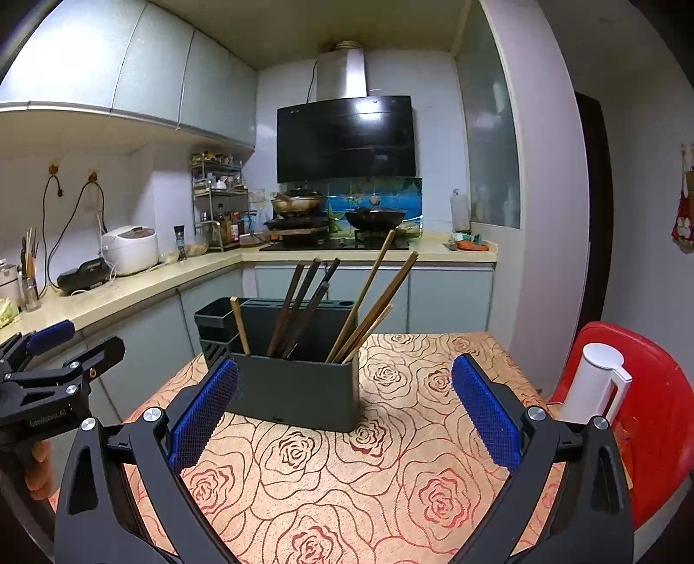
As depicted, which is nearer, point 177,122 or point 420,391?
point 420,391

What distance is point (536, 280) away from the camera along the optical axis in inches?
29.77

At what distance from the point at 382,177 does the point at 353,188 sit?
0.731 feet

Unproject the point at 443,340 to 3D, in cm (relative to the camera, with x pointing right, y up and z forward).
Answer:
(21.7, -12.3, 55.4)

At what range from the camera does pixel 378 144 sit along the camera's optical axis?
4.588ft

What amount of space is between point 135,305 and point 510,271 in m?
1.307

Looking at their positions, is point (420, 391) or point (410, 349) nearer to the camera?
point (420, 391)

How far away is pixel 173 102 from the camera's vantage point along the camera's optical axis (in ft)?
2.773

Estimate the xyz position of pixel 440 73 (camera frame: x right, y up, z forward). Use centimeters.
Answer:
(63.2, 140.1, 127.0)

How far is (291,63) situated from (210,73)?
67.6cm

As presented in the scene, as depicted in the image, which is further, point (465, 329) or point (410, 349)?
point (465, 329)

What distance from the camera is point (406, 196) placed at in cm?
155.8

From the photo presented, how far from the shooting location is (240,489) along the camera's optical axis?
0.218 metres

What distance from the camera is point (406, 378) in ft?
1.424

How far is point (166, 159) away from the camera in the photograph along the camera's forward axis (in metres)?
1.078

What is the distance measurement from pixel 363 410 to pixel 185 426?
1.116 feet

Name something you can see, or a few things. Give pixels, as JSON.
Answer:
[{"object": "red chair", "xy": [651, 412]}, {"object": "white jug", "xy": [594, 386]}]

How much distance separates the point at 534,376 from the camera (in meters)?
0.841
